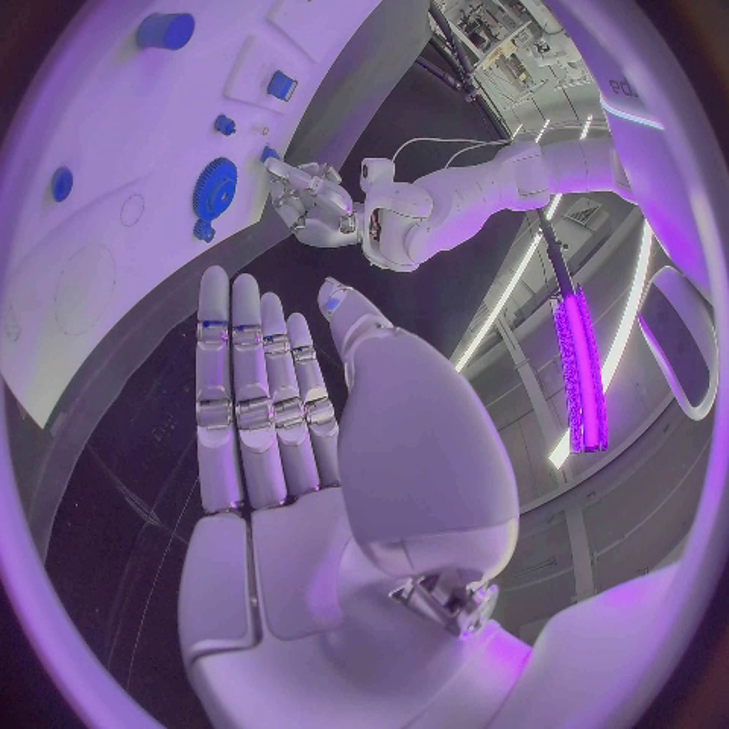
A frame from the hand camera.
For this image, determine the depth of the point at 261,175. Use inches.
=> That's 9.4 inches.
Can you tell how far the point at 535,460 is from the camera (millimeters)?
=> 1505 millimeters from the camera.
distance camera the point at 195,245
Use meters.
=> 0.192 meters or so.
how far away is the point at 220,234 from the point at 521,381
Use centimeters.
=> 255.5 centimeters or so.
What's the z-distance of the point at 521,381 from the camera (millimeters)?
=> About 1809 millimeters.
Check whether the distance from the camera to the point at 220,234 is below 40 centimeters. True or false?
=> True
